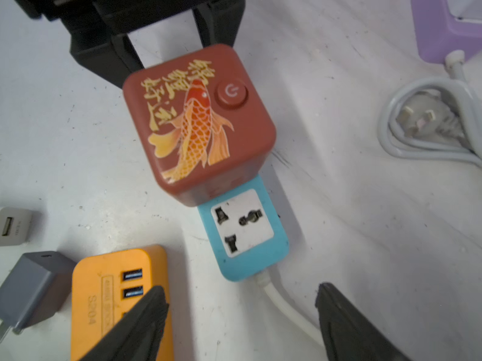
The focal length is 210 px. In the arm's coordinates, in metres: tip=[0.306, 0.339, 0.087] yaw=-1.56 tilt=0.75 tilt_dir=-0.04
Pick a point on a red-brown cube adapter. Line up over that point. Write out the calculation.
Red-brown cube adapter: pixel (205, 127)
Where the gripper would land: (239, 284)
Gap right in the image ≈ -0.017 m
Gap up in the image ≈ 0.065 m
Image right, in the arm's axes = (cos(yaw), sin(yaw)) = (cos(-1.56), sin(-1.56)) = (0.011, -1.000)
Image up, in the arm's axes = (-sin(yaw), cos(yaw)) = (1.000, 0.011)
Move = gap right × image right + gap up × image up = -0.017 × (0.011, -1.000) + 0.065 × (1.000, 0.011) = (0.065, 0.018) m
Target = tip + move = (0.306, 0.339) + (0.065, 0.018) = (0.371, 0.357) m
Length of the move = √(0.065² + 0.018²) = 0.067 m
Lined up before moving (within 0.02 m)? 0.067 ≥ 0.02, so no
